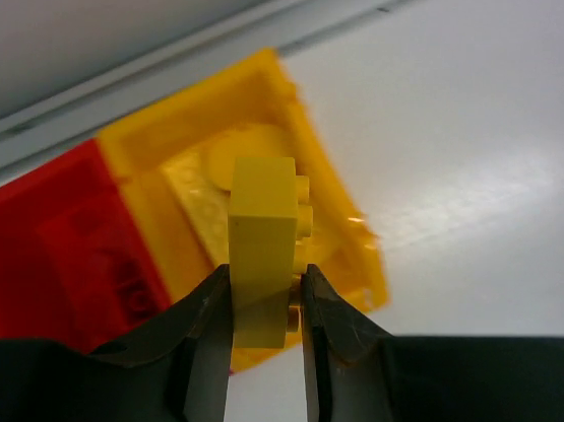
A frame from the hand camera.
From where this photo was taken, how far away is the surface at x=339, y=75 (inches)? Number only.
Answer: 12
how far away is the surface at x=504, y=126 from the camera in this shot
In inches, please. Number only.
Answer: 12
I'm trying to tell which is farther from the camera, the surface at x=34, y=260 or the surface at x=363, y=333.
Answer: surface at x=34, y=260
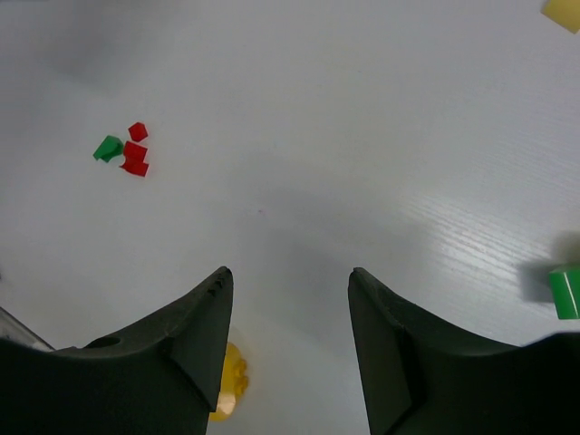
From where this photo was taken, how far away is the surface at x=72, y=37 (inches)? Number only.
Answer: 17
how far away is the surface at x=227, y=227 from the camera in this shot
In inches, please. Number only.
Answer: 14
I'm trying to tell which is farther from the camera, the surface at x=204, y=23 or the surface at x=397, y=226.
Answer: surface at x=204, y=23
